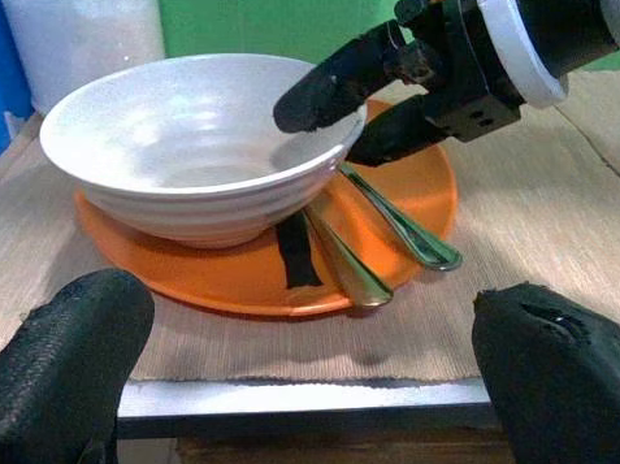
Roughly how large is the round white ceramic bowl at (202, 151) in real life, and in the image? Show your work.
Real size ≈ 13.2 cm
Opposite edges: (49, 158), (352, 145)
Apparent size = √((352 - 49)² + (158 - 145)²) = 303 px
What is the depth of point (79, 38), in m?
0.360
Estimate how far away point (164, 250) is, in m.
0.272
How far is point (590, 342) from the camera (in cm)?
7.1
